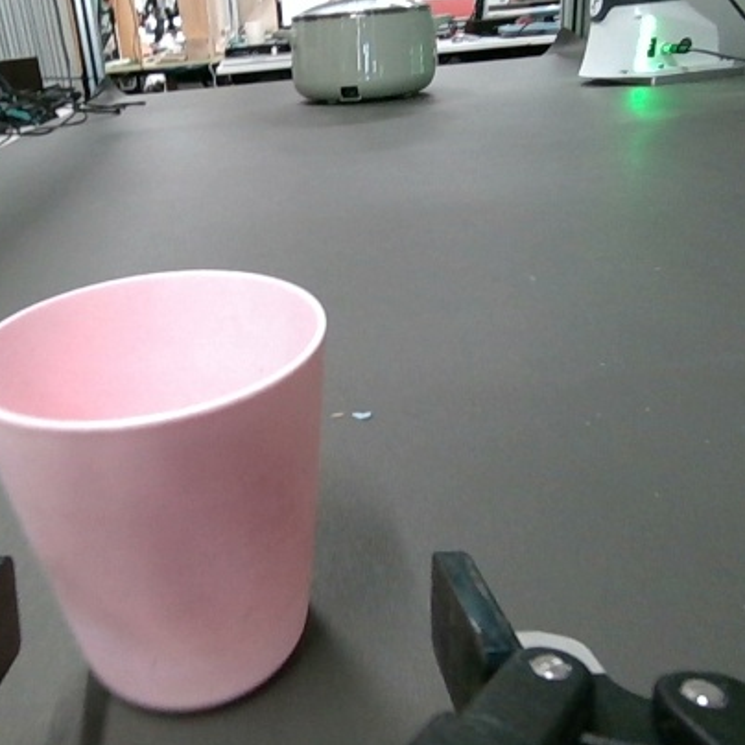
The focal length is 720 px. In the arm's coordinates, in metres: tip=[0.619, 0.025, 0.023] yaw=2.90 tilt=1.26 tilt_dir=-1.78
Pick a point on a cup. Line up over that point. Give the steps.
Cup: at (148, 491)
Going straight down, the gripper lands at: (238, 658)
Gap right in the image: about -0.006 m
Gap up in the image: about -0.025 m, after correcting for the viewing angle (in raw pixels, the point is above the landing spot)
Image right, in the arm's axes = (cos(yaw), sin(yaw)) = (cos(2.90), sin(2.90)) = (-0.971, 0.239)
Image up, in the arm's axes = (-sin(yaw), cos(yaw)) = (-0.239, -0.971)
Move = gap right * image right + gap up * image up = -0.006 * (-0.971, 0.239) + (-0.025) * (-0.239, -0.971) = (0.012, 0.023) m
Target = tip + move = (0.619, 0.025) + (0.012, 0.023) = (0.631, 0.048) m
Length of the move = sqrt(0.012^2 + 0.023^2) = 0.026 m
Lined up before moving (within 0.02 m)? 0.026 >= 0.02, so no
